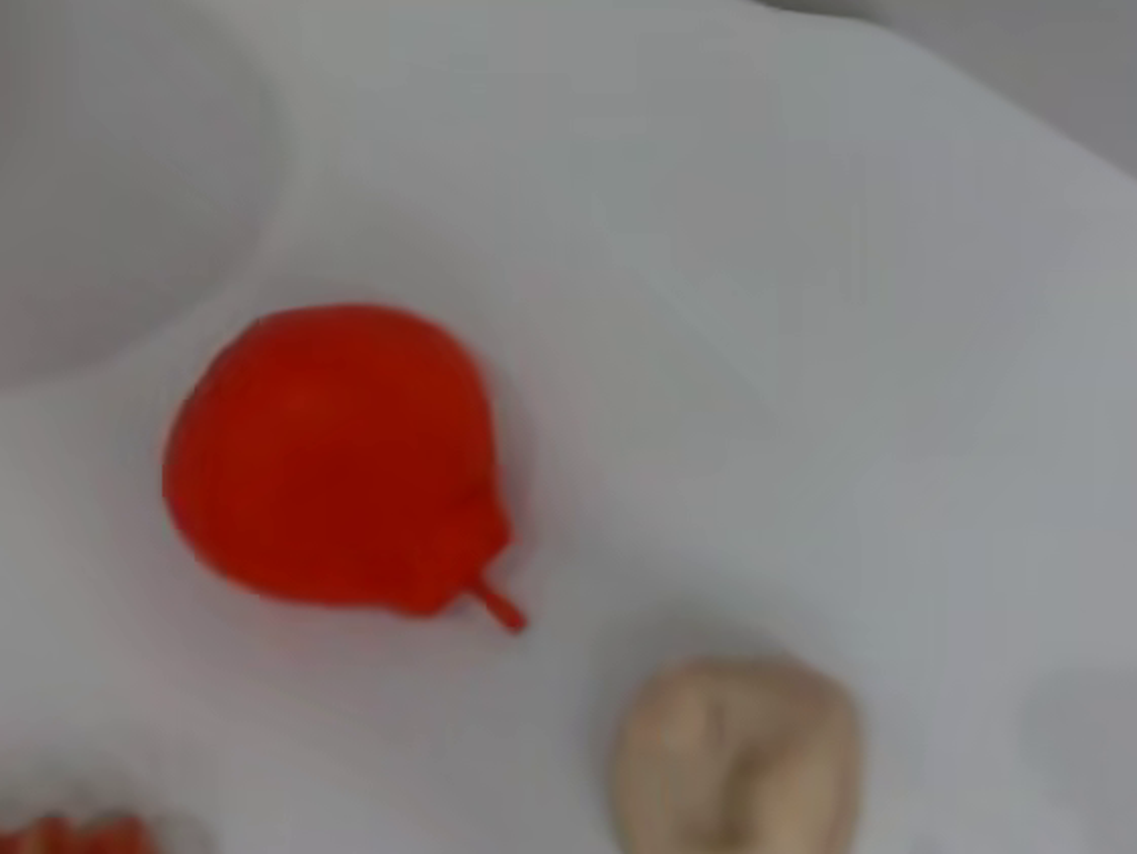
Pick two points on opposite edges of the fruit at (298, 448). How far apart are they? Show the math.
Real size: about 8.7 cm
Edges: (171, 431), (498, 476)
Apparent size = sqrt((498 - 171)^2 + (476 - 431)^2) = 330 px
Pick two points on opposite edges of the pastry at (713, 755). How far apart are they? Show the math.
Real size: about 6.5 cm
Edges: (613, 755), (862, 755)
Apparent size = 862 - 613 = 249 px
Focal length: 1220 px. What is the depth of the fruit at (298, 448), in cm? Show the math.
Depth = focal length * real size / apparent size = 1220 * 8.7 / 330 = 32.2 cm
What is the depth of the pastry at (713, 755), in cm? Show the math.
Depth = focal length * real size / apparent size = 1220 * 6.5 / 249 = 31.8 cm
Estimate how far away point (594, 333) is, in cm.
39.5
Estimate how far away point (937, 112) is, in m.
0.44
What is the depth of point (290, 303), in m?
0.39
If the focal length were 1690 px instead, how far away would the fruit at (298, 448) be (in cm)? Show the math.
Depth = focal length * real size / apparent size = 1690 * 8.7 / 330 = 44.6 cm
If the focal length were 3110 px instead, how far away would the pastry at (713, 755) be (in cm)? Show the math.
Depth = focal length * real size / apparent size = 3110 * 6.5 / 249 = 81.2 cm
